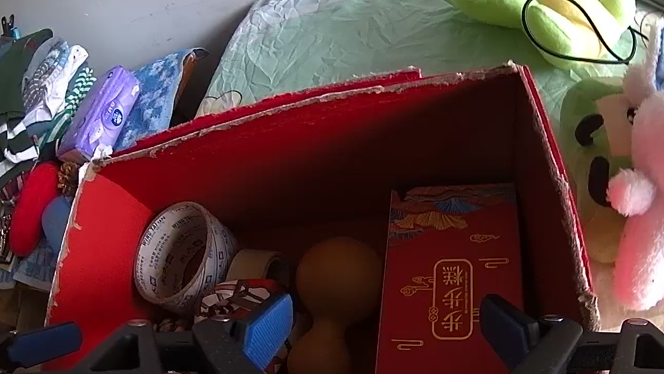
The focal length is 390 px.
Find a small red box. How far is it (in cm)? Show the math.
Location: (452, 239)
Edge pixels: (384, 281), (522, 294)
Size in the image = √((522 - 384)² + (294 - 281)²) = 139 px
Real size ≈ 7.9 cm
Depth = focal length × real size / size in the image = 390 × 7.9 / 139 = 22.2 cm
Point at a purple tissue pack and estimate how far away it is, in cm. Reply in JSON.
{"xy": [100, 118], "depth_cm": 43.9}
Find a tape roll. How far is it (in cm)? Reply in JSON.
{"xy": [186, 239], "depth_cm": 30.2}
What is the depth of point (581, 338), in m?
0.082
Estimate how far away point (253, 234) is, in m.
0.312
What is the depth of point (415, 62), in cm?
37.9
